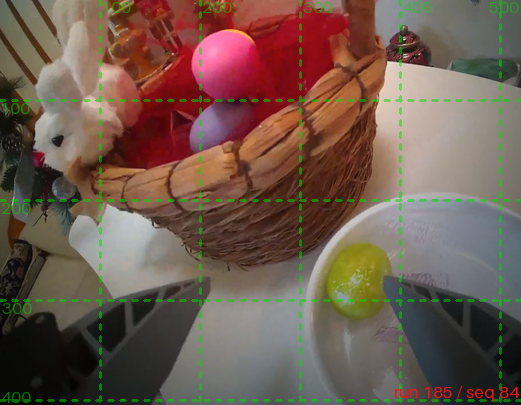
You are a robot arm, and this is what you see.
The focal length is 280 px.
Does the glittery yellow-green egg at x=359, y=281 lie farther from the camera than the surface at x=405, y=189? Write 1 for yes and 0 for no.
0
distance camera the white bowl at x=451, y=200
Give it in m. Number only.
0.149
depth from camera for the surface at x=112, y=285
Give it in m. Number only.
0.294
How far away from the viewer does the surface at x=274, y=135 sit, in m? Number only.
0.135
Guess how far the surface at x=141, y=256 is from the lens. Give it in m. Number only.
0.307
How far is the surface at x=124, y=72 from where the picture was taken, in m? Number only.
0.219
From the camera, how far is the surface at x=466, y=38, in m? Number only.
1.028
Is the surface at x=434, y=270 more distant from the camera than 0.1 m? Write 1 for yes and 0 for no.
1
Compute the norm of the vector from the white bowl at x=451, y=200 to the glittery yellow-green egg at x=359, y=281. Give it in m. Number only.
0.074
